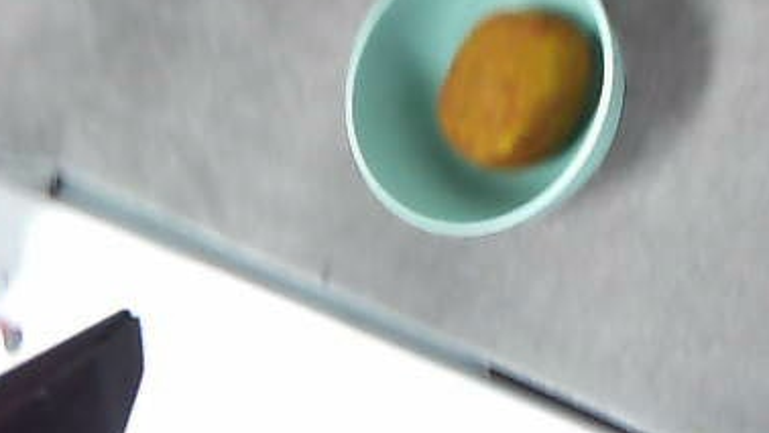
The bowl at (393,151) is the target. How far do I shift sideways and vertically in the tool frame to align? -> Left 3.7 cm; down 8.1 cm
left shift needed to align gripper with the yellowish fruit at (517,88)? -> No
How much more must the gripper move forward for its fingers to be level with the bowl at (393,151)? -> About 24.9 cm
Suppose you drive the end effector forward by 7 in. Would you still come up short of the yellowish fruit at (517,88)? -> Yes
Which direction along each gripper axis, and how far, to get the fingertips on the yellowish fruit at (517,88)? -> Right 1.4 cm; down 4.8 cm; forward 23.4 cm
